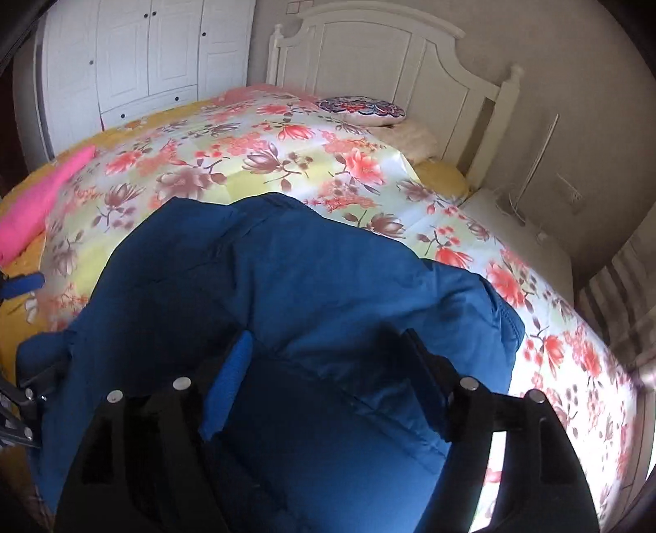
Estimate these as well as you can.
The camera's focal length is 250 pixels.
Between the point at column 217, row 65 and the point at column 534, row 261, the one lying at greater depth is the point at column 217, row 65.
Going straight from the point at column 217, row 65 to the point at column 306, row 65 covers 34.1 in.
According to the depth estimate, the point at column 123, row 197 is 9.8 in from the camera.
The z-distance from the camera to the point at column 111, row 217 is 9.0 in.
